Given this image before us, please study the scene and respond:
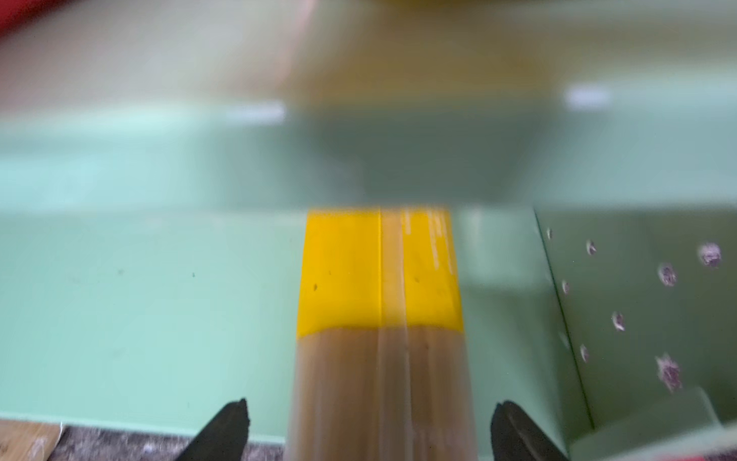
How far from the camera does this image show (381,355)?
12.8 centimetres

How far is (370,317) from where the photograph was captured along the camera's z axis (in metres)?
0.138

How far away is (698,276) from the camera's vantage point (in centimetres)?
7.8

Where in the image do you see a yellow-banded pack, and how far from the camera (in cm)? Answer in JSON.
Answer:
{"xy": [380, 277], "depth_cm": 14.9}

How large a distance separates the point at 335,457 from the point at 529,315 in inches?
4.21

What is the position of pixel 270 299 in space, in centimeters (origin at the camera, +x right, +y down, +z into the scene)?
(-5.4, 3.5, 18.6)

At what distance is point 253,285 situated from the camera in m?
0.192

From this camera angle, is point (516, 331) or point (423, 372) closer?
point (423, 372)

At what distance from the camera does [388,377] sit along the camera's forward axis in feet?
0.403

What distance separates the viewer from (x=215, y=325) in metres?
0.181

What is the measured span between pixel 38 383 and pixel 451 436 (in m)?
0.207

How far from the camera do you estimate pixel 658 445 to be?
86 millimetres

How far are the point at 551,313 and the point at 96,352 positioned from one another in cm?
23.4

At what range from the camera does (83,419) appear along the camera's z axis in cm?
16.3

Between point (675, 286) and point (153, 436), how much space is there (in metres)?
0.344

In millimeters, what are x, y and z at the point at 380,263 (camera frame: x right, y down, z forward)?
(5, 14, 154)

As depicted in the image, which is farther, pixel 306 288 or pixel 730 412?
pixel 306 288

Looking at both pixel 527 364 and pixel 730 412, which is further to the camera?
pixel 527 364
